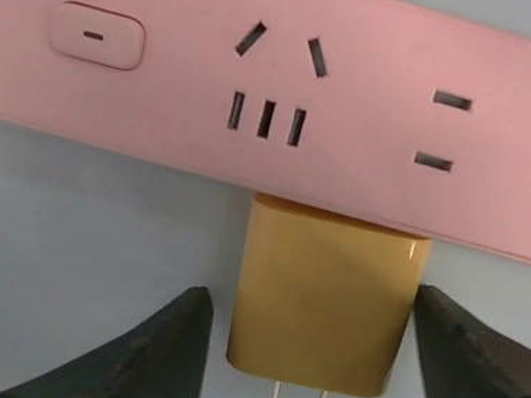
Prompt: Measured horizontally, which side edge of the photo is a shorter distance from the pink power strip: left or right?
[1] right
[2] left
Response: 1

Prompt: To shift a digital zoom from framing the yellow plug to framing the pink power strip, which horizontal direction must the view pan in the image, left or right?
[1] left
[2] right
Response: 2

